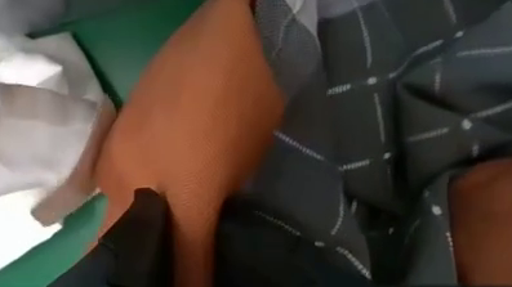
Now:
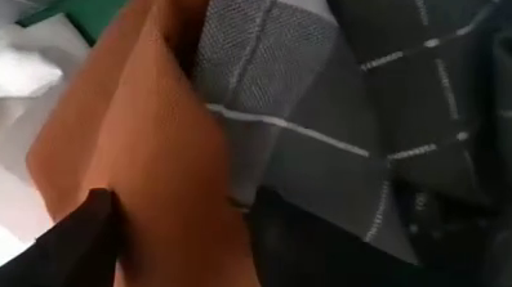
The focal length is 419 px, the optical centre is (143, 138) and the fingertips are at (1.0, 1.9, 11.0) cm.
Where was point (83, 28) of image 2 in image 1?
[85, 47]
